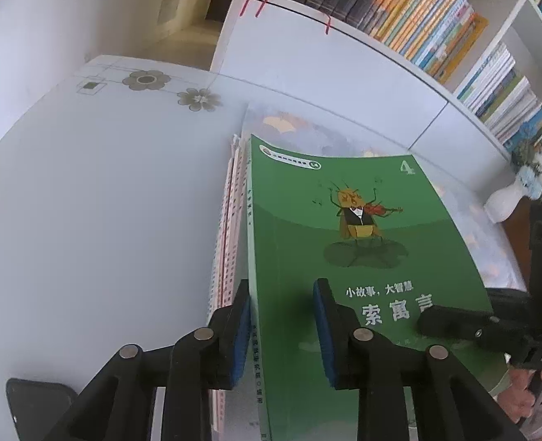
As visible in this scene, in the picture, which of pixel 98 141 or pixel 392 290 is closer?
pixel 392 290

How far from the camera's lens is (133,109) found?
0.968 feet

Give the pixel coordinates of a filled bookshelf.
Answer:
(409,8)

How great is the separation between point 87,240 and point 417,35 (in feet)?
2.104

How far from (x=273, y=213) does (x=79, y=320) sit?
0.561 feet

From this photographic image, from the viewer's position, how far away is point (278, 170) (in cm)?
19.5

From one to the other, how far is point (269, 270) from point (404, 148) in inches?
22.32

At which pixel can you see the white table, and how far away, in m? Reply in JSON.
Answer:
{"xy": [81, 194], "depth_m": 0.200}

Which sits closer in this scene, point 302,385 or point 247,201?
point 302,385

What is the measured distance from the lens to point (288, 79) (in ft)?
1.446

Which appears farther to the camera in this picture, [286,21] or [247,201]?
[286,21]

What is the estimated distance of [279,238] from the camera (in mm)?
155

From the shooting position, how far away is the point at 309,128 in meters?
0.410

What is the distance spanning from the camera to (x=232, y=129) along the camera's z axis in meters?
0.334

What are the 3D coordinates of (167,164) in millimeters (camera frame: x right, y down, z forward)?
(-116, -61, 259)

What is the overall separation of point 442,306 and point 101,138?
1.202ft

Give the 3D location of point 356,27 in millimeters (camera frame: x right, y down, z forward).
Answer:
(157, -370, 358)

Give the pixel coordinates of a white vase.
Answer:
(503,202)

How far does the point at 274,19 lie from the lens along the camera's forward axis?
34.2cm

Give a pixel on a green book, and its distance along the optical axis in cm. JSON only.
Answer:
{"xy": [327, 235], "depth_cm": 16.7}

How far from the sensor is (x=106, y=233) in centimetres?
19.0

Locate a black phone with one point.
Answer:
(36, 403)
